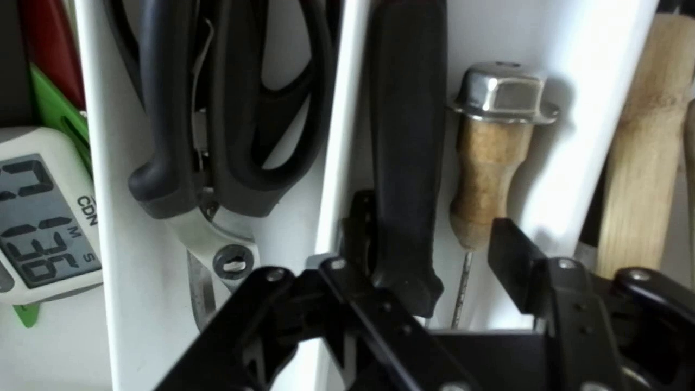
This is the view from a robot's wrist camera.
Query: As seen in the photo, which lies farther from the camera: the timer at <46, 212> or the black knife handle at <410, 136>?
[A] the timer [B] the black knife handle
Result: [A]
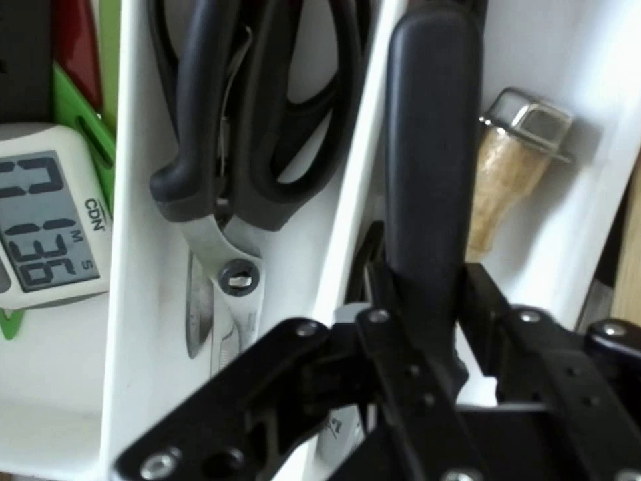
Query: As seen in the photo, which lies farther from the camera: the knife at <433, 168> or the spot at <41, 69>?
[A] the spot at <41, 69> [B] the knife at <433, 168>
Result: [A]
